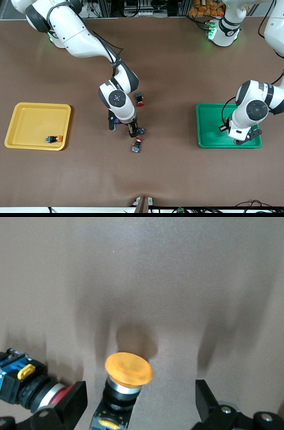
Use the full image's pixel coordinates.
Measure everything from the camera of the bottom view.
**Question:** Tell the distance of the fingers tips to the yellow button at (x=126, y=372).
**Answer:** 3.7cm.

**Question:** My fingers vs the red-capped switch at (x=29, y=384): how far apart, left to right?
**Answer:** 9.1cm to the left.

